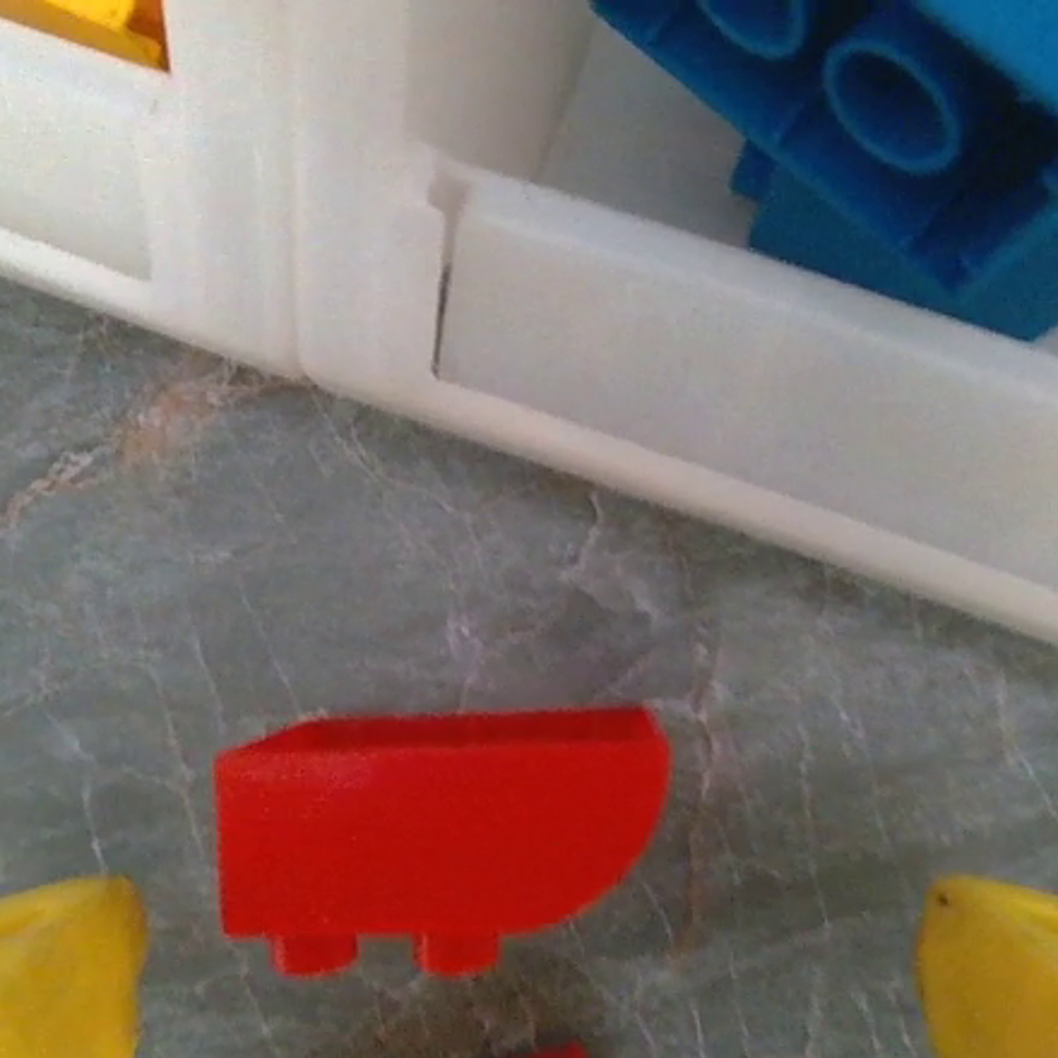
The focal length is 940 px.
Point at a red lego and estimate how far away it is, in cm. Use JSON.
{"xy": [467, 830], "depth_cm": 9.5}
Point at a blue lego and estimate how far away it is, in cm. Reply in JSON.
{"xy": [960, 150], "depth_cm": 7.6}
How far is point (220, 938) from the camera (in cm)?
12.9
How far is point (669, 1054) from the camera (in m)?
0.123
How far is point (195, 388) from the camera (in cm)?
13.3
